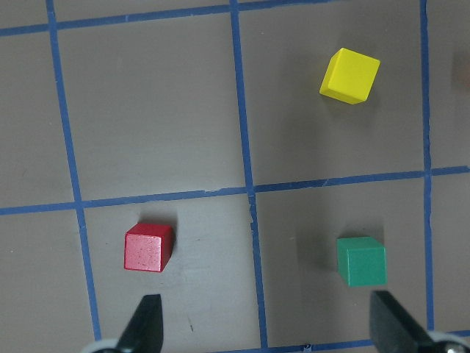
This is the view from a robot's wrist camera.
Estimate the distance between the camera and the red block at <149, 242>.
About 42.3 cm
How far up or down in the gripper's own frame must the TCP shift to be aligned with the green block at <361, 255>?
6.9 cm down
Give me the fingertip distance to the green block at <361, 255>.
About 30.3 cm
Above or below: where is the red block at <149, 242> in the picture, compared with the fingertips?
Above
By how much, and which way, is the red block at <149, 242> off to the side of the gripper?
12.3 cm to the left
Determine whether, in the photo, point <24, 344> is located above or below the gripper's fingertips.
Below
